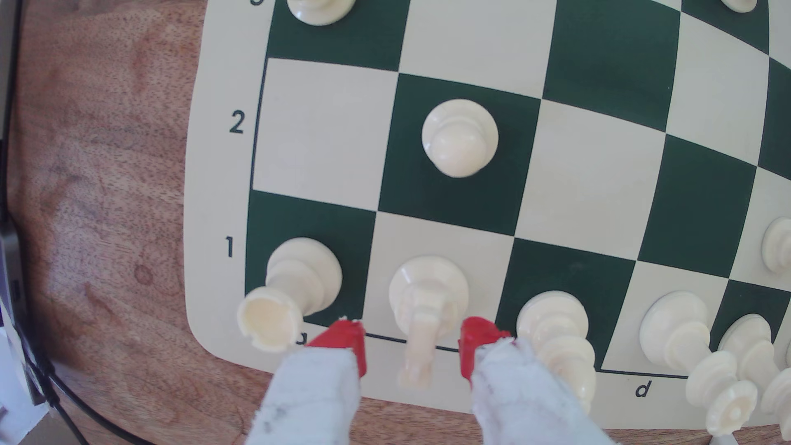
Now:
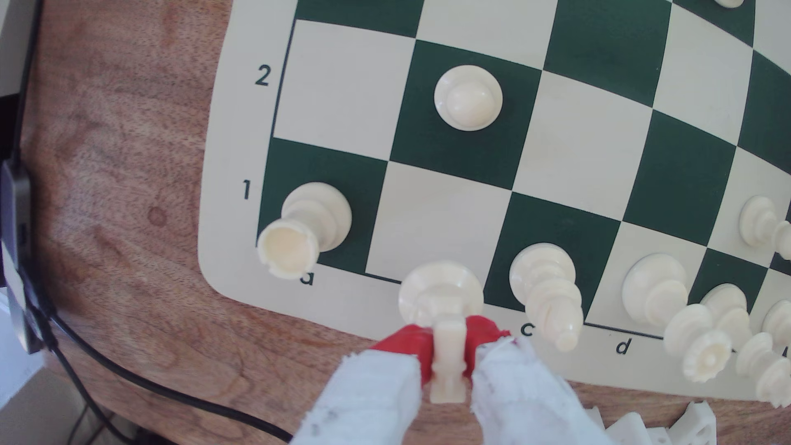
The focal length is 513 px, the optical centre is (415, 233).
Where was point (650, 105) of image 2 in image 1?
[663, 129]
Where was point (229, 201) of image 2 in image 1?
[213, 260]
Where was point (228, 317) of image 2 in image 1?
[223, 376]
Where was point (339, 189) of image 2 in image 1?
[326, 244]
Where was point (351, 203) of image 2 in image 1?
[340, 259]
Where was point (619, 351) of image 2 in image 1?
[639, 394]
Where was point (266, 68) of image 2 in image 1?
[239, 114]
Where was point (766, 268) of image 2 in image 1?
out of view
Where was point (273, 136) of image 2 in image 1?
[253, 189]
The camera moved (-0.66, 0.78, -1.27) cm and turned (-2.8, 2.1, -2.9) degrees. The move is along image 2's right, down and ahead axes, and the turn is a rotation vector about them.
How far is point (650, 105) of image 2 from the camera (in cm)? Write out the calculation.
Same point in image 1: (663, 129)
Lens distortion: too large to triangulate
Estimated depth ≈ 13.3 cm
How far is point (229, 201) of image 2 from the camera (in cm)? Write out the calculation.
Same point in image 1: (213, 260)
Lens distortion: too large to triangulate
Estimated depth ≈ 15.2 cm
